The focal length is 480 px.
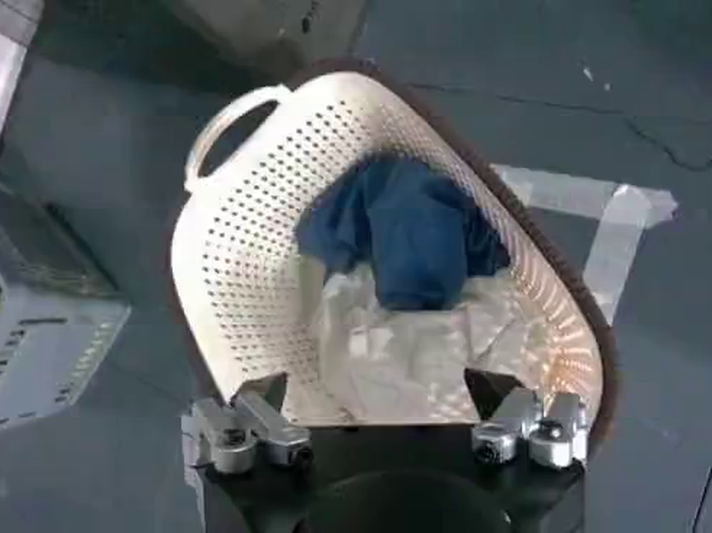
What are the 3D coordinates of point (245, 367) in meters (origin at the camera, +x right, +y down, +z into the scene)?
(-0.118, 0.108, 0.514)

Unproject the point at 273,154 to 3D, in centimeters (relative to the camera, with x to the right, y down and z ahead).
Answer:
(-8.8, -12.0, 51.5)

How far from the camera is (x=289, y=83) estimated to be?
1.514 feet

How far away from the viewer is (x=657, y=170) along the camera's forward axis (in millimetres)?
509

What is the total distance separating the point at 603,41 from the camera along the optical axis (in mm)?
552

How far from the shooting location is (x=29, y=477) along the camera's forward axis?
90.8 cm

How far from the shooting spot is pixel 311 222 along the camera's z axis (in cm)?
60.7

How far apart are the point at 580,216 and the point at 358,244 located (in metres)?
0.258

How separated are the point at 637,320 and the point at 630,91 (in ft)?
0.838

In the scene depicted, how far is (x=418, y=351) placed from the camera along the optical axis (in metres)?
0.518

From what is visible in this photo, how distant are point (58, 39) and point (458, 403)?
3.746ft

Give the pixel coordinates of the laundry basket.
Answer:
(242,261)

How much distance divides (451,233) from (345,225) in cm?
13.7

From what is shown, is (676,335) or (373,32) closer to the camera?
(676,335)

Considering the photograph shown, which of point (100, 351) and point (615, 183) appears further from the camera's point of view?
point (100, 351)

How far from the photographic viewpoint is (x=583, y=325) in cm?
34.7

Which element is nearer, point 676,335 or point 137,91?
point 676,335

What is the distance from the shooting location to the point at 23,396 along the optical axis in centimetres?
77.0
